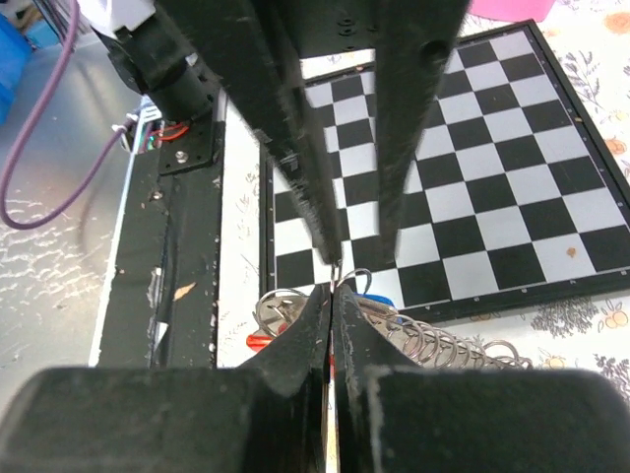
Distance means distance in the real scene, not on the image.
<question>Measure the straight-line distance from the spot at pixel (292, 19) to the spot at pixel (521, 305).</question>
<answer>26.7 cm</answer>
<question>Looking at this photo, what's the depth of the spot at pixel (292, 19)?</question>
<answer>12.9 cm</answer>
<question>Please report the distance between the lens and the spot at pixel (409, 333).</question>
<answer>18.1 cm</answer>
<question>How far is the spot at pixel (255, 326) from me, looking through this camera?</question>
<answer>38.3 cm</answer>
